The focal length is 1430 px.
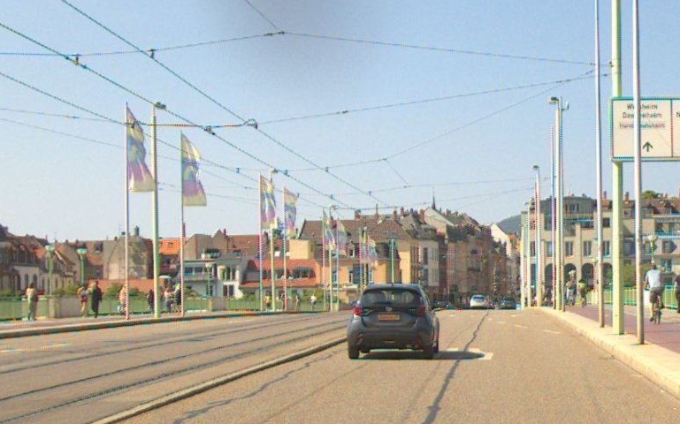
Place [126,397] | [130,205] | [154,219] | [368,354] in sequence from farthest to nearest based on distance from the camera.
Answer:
1. [154,219]
2. [130,205]
3. [368,354]
4. [126,397]

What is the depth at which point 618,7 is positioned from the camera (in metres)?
36.5

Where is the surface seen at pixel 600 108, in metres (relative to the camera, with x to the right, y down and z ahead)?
(7.78, -2.99, 42.43)

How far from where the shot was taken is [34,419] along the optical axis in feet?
51.0

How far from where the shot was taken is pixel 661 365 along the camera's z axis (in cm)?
2120

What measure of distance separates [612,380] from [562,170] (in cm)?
4872

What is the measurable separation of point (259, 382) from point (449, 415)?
18.0 feet

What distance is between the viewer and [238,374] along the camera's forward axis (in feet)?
73.6

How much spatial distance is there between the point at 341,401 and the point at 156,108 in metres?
60.5

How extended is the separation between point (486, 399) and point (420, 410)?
155cm

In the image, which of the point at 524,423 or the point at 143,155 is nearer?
the point at 524,423

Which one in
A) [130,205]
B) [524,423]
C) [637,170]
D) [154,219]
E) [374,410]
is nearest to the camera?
[524,423]

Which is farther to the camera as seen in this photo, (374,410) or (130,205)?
(130,205)

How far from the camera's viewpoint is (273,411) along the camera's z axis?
53.3 feet

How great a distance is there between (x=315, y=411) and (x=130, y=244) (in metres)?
55.2

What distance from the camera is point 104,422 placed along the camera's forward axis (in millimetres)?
15218

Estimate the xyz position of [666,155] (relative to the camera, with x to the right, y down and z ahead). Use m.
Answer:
(8.29, -1.41, 35.86)

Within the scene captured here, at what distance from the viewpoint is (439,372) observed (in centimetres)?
2260

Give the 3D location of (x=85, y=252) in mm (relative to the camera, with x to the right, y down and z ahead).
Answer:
(-13544, 2105, 79830)

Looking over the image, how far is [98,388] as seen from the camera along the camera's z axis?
19.9m

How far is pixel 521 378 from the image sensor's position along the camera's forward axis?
837 inches

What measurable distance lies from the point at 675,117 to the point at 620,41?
2.41 m

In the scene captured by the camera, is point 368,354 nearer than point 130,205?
Yes
